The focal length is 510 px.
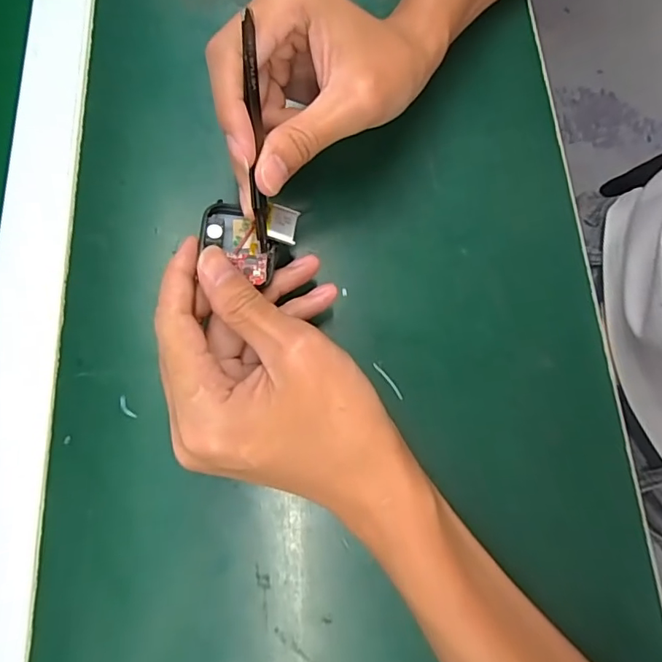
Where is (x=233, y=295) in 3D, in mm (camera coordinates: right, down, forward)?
(-45, -18, 226)

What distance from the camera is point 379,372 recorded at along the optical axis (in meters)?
0.288

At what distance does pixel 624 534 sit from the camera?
0.297 m

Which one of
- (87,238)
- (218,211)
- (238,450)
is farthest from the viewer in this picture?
(87,238)

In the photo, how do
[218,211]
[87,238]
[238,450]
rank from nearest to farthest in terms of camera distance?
[238,450]
[218,211]
[87,238]

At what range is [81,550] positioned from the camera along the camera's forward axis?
26.2cm

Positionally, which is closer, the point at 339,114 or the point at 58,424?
the point at 339,114

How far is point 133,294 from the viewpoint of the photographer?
27.9cm

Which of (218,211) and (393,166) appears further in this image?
(393,166)

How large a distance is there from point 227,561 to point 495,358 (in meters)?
0.172

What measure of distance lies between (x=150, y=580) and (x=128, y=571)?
11 mm

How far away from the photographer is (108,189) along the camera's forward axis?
28.5cm

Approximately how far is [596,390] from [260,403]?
200 millimetres

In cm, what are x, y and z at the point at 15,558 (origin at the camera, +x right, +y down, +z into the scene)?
(-15.5, 10.7, 26.2)

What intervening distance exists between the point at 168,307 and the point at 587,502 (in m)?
0.235

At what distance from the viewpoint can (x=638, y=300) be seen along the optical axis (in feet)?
1.277

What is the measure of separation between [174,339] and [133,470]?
3.74 inches

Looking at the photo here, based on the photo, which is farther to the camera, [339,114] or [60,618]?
[60,618]

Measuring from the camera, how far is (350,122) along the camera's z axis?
0.224 m

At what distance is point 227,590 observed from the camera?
26.7cm

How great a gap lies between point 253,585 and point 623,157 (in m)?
1.160

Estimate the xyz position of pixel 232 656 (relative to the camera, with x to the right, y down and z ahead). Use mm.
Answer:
(-48, 145, 264)

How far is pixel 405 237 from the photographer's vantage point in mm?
299
